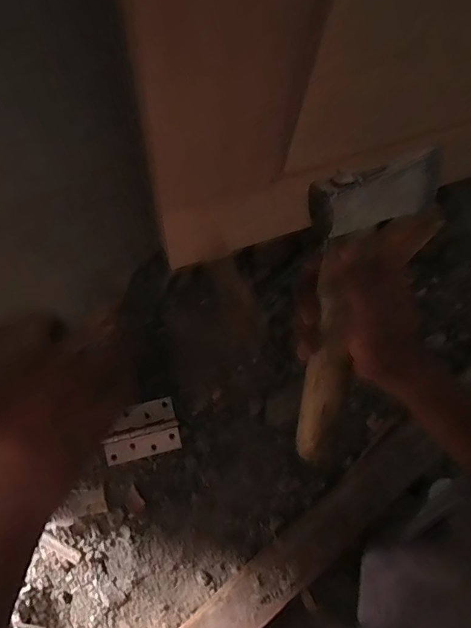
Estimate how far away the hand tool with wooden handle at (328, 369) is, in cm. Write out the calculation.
Edges: (330, 177), (316, 463)
Real size ≈ 22.0 cm
Apparent size = √((330 − 316)² + (463 − 177)²) = 286 px
Focal length ≈ 430 px
Depth = focal length × real size ÷ apparent size = 430 × 22.0 ÷ 286 = 33.1 cm
